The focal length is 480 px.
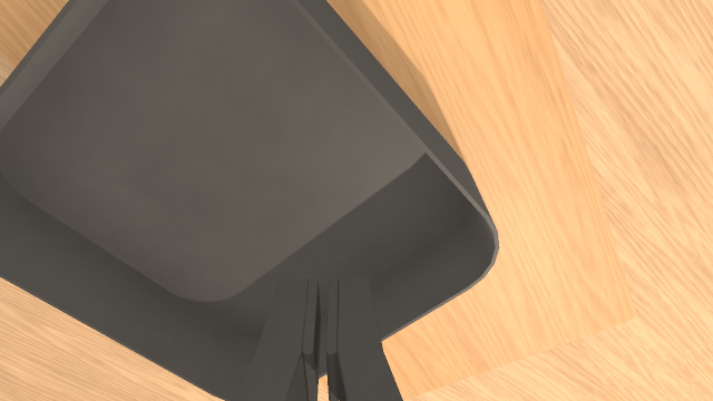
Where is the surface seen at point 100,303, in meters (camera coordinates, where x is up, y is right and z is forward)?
(-0.059, -0.147, 0.278)

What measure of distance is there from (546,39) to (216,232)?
0.21 m

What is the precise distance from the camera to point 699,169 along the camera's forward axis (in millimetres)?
289

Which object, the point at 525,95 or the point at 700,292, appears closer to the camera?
the point at 525,95

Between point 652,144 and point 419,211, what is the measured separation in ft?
0.46

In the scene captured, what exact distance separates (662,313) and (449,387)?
0.17m

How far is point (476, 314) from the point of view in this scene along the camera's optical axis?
0.35 m

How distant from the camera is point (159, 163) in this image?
26.9cm

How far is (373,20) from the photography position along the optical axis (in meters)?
0.23

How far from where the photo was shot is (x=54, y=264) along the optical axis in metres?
0.27

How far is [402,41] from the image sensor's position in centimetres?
24.0

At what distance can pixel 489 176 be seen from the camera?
28.6 centimetres

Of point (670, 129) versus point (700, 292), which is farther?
point (700, 292)

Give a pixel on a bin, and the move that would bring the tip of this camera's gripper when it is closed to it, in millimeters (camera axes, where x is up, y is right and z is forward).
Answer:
(224,178), offset (37, -68, 160)

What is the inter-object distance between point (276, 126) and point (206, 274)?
11.9 cm

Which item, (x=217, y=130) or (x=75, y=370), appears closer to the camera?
(x=217, y=130)

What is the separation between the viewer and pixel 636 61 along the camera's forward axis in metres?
0.25

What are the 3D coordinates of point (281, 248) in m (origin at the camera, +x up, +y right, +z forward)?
(-0.031, -0.048, 0.307)
